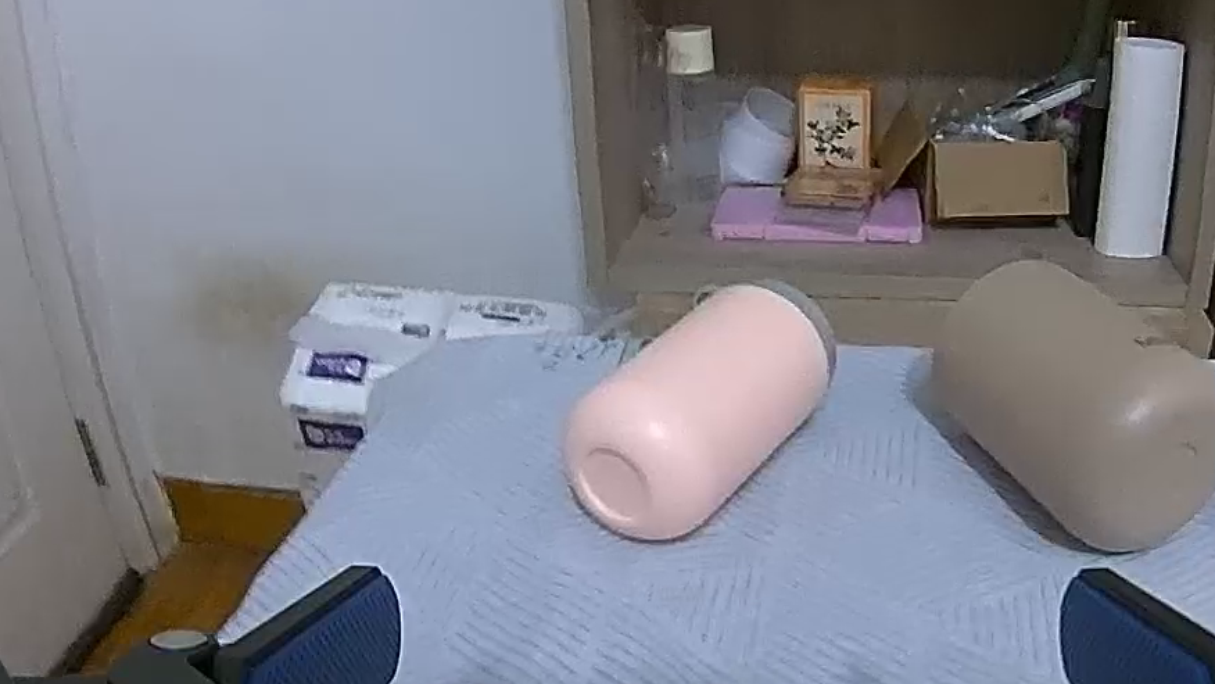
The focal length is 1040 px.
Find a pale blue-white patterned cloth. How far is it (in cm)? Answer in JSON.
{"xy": [832, 670], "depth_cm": 29.6}
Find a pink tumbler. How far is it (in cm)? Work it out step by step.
Location: (678, 426)
Endpoints: (647, 347), (755, 468)
Apparent size = √((755 - 647)² + (468 - 347)²) = 162 px
Physical size ≈ 5.7 cm
Depth = focal length × physical size / apparent size = 1040 × 5.7 / 162 = 36.6 cm
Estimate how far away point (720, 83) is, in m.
0.958
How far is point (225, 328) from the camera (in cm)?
128.1
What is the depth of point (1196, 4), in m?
0.690
